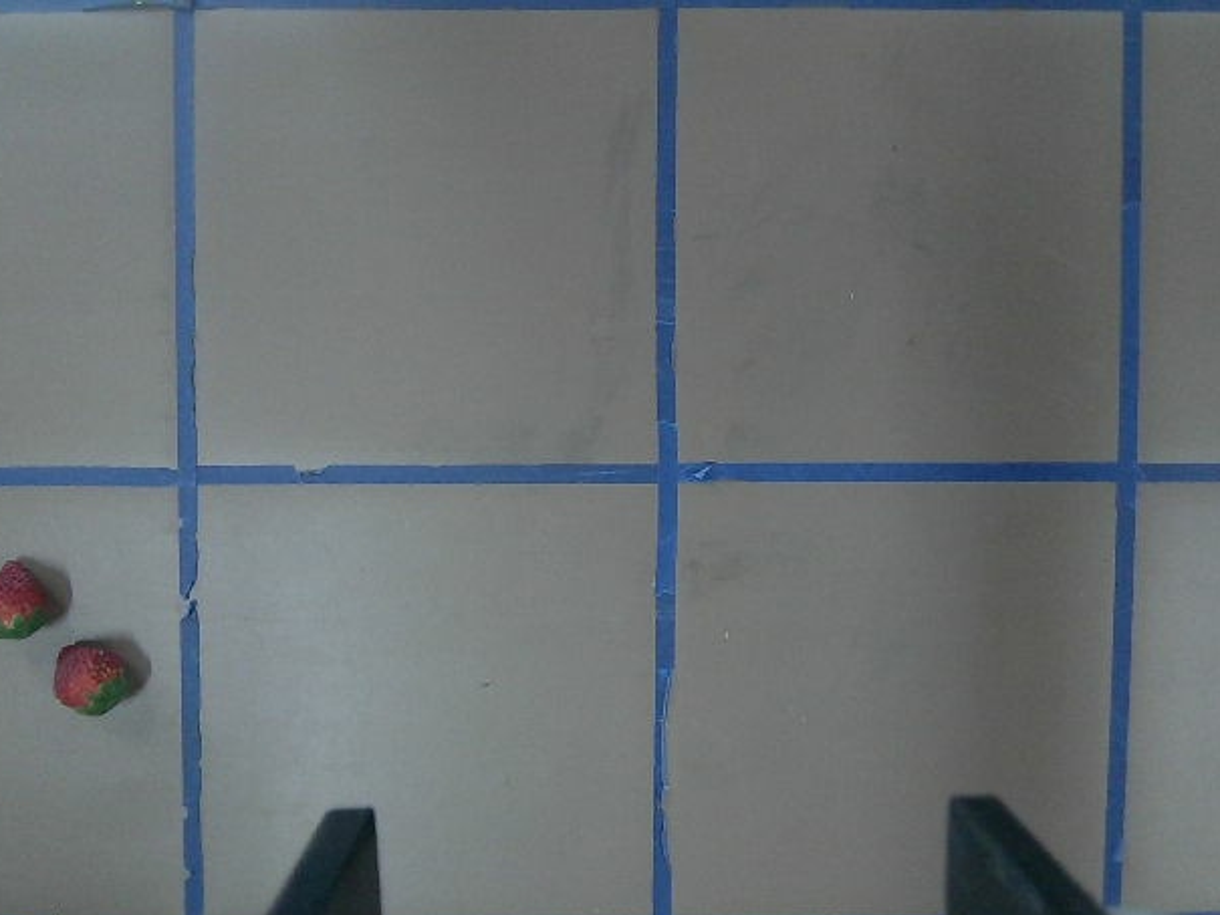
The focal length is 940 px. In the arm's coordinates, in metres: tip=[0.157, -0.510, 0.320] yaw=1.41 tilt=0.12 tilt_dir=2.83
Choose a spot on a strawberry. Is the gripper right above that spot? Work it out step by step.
Strawberry: at (11, 605)
Going straight down, the gripper lands at: (606, 611)
Gap right in the image ≈ -0.287 m
Gap up in the image ≈ 0.013 m
Image right, in the arm's axes = (cos(yaw), sin(yaw)) = (cos(1.41), sin(1.41)) = (0.160, 0.987)
Image up, in the arm's axes = (-sin(yaw), cos(yaw)) = (-0.987, 0.160)
Move = gap right × image right + gap up × image up = -0.287 × (0.160, 0.987) + 0.013 × (-0.987, 0.160) = (-0.059, -0.281) m
Goal = tip + move = (0.157, -0.510) + (-0.059, -0.281) = (0.098, -0.791) m
Distance to move = √((-0.059)² + (-0.281)²) = 0.287 m
Lined up (within 0.02 m)? 0.287 ≥ 0.02, so no
